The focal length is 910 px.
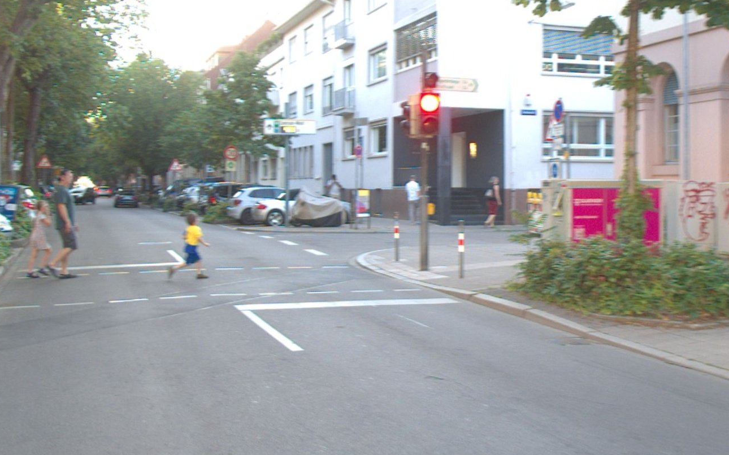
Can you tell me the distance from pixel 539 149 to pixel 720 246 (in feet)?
71.0

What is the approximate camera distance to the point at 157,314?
11.9 m

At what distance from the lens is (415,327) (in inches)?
420

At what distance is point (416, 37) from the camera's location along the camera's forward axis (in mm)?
35011

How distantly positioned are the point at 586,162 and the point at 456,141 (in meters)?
6.05

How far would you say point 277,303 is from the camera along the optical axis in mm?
12604

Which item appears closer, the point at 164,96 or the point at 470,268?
the point at 470,268

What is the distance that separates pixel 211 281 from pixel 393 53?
23.4 metres

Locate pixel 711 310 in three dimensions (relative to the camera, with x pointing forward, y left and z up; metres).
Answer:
(10.48, -4.07, -0.94)

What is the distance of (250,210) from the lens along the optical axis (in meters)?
36.5

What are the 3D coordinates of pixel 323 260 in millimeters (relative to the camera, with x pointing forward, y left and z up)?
(19353, 854, -660)

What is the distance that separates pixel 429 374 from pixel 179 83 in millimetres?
65555

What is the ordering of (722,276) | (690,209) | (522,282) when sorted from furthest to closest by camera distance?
(690,209)
(522,282)
(722,276)

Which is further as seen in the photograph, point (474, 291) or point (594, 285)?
point (474, 291)

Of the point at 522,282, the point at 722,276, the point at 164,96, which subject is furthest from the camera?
the point at 164,96

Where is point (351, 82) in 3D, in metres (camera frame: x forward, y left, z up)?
(44.35, 0.63, 6.76)

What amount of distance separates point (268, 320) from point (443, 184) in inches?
855

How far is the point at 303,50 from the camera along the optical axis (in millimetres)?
53084

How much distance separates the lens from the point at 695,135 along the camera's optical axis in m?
18.9

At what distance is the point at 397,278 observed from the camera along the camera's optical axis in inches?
637

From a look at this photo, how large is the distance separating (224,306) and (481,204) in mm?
23562

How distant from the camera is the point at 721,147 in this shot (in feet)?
59.4

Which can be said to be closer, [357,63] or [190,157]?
[357,63]
